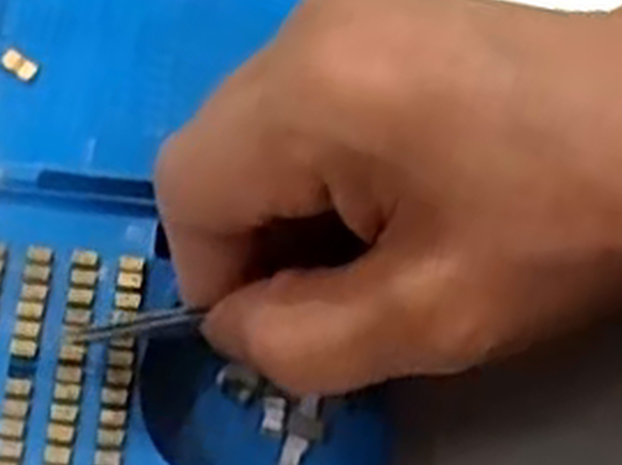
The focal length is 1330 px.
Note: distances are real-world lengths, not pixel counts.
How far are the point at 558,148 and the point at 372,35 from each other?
0.120ft

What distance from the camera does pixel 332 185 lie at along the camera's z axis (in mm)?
231

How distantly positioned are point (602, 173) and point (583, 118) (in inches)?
0.41

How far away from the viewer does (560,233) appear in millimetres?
231

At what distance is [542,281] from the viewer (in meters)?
0.23

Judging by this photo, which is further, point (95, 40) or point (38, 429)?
point (95, 40)

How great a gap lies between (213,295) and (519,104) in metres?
0.07

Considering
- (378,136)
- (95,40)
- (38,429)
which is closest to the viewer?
(378,136)

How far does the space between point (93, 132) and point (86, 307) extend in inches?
2.10

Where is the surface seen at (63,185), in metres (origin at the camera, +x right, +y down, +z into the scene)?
(-0.057, -0.011, 0.305)

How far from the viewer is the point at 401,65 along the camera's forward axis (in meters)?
0.23

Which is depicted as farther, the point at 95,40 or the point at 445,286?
the point at 95,40

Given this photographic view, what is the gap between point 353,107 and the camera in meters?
0.22

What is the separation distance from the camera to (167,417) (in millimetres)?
300

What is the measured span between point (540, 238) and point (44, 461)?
0.368 feet

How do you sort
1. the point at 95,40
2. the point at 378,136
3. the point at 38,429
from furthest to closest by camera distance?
the point at 95,40 > the point at 38,429 > the point at 378,136

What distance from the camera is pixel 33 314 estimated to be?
0.934 ft

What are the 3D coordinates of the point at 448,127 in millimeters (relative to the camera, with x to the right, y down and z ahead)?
(23, -17, 225)

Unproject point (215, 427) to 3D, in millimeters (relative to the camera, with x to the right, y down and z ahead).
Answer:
(-22, 44, 300)

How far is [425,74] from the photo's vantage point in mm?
227

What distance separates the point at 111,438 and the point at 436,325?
7.9 centimetres

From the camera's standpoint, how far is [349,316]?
9.48 inches

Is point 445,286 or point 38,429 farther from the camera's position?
point 38,429
